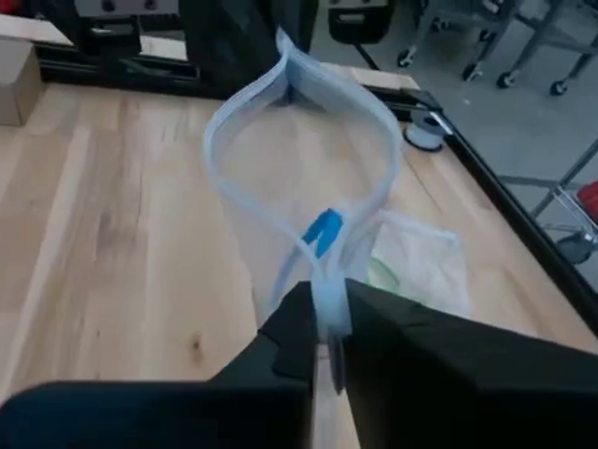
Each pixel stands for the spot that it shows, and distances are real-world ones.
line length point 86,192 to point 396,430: 15.8 inches
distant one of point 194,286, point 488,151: point 488,151
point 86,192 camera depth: 15.4 inches
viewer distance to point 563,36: 128.6 inches
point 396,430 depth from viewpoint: 2.6 inches
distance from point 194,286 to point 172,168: 6.4 inches
